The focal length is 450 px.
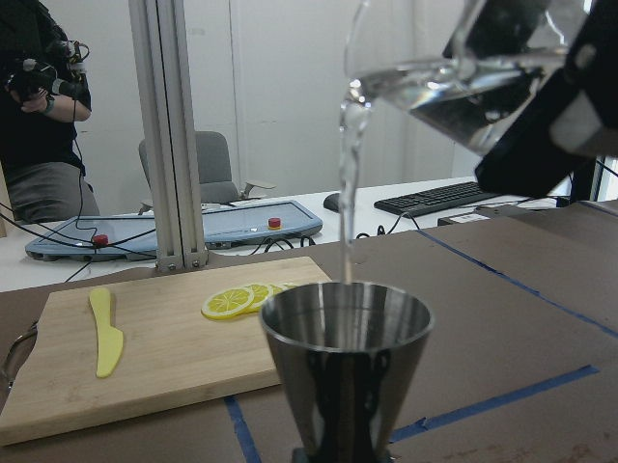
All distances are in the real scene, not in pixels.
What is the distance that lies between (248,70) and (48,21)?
1519 mm

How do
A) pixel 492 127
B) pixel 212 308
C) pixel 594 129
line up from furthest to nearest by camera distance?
pixel 212 308 → pixel 492 127 → pixel 594 129

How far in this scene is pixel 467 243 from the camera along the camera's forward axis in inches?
28.76

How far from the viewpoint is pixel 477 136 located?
0.122m

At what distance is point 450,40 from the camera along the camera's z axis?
0.115 meters

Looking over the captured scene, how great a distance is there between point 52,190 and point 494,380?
131.2cm

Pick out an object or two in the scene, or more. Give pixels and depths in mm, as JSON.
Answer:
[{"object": "silver jigger", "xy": [349, 352], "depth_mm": 142}]

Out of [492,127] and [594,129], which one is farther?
[492,127]

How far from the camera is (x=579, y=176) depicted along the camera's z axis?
1012 mm

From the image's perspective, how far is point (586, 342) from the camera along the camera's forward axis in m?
0.458

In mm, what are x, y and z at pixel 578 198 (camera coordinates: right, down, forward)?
(612, -82, 1019)

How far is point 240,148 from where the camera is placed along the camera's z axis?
2.576 m

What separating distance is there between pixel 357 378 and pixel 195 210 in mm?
499

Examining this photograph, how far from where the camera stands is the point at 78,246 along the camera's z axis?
927 mm

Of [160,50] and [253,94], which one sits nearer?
[160,50]

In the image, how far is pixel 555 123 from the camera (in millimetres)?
106

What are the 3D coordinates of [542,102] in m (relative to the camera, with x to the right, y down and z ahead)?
(0.054, -0.031, 0.104)

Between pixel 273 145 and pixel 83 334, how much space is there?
7.514ft
